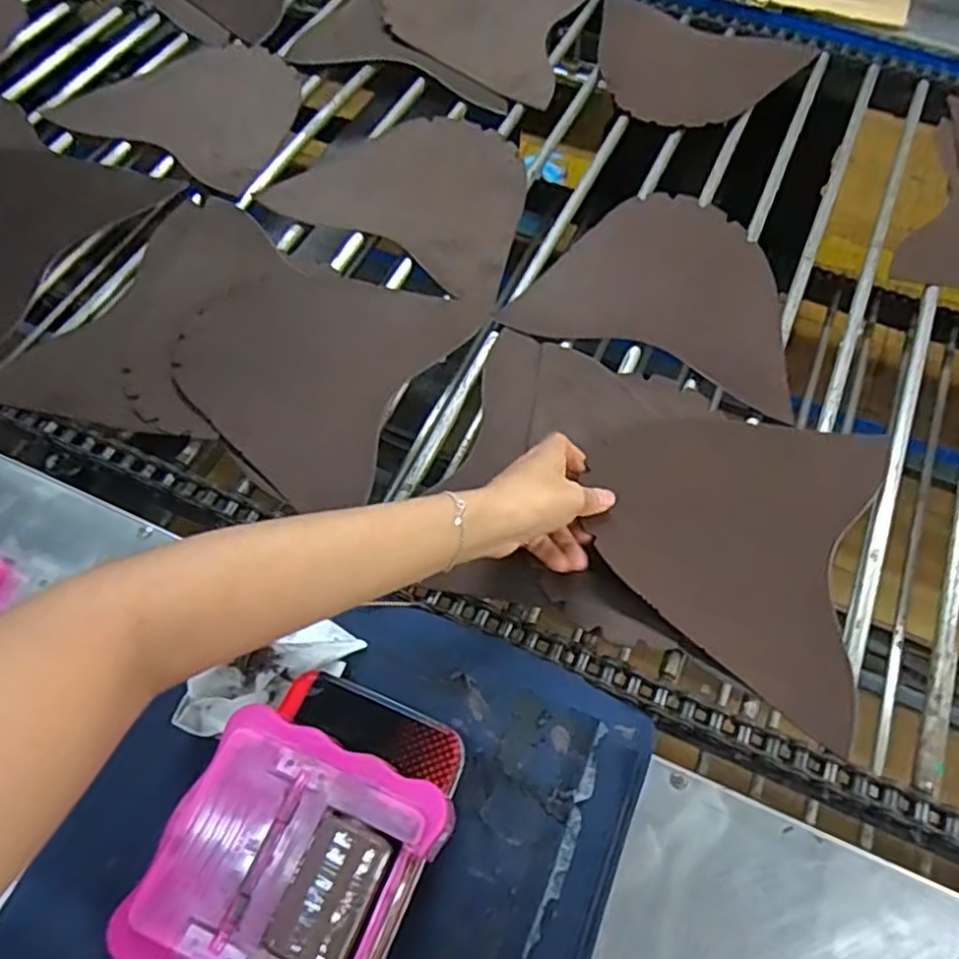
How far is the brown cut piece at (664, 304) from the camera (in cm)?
64.4
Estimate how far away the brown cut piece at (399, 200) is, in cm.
69.7
